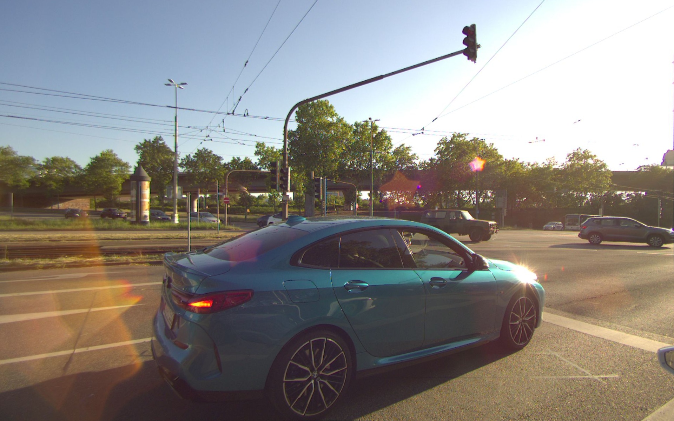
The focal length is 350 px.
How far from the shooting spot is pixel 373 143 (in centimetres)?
5497

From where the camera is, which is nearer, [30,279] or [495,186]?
[30,279]

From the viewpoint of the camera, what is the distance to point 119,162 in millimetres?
76820

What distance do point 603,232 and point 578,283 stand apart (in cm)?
1630

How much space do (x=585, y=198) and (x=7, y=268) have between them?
91.9 metres

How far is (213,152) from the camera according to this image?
247 ft

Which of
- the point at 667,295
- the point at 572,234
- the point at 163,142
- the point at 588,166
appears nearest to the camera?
the point at 667,295

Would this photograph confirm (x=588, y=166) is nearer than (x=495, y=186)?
No

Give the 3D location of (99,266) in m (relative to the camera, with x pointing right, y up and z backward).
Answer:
(-6.22, -1.33, -8.95)

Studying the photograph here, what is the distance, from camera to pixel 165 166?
7190 centimetres

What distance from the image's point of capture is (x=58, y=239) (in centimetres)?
1687

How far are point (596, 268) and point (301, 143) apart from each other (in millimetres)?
40485

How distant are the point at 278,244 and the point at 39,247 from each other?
50.3ft

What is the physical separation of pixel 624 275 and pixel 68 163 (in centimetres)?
10031

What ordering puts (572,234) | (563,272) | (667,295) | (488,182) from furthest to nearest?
1. (488,182)
2. (572,234)
3. (563,272)
4. (667,295)

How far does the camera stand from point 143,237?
760 inches

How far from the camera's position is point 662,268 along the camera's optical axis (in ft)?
32.6

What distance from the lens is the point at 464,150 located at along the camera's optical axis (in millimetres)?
66779

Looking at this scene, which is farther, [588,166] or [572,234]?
[588,166]

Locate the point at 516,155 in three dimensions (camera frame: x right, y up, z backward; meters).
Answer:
(35.49, 11.03, -69.25)

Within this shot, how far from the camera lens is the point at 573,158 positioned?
7961cm

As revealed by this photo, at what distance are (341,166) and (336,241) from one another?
53624mm

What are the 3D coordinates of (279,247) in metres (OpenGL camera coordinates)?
(-0.45, -0.25, -2.62)
